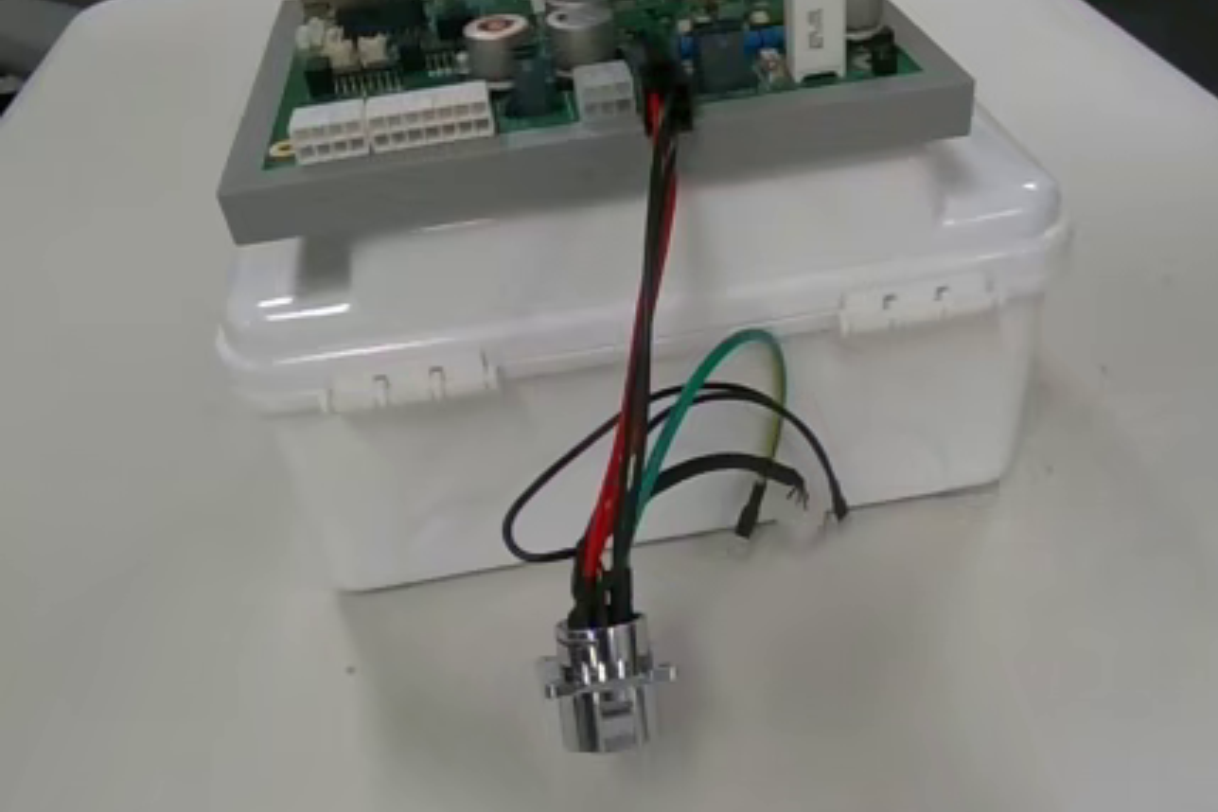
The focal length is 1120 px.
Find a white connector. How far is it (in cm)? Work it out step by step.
Location: (597, 92)
Edge pixels: (600, 62), (609, 124)
Span in pixels = sqrt((609 - 600)^2 + (124 - 62)^2) = 63 px
Real span: about 1.7 cm
Depth = focal length * real span / span in pixels = 1120 * 1.7 / 63 = 30.2 cm
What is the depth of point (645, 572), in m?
0.38
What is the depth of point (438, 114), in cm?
28.1
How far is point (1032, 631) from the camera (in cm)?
34.6
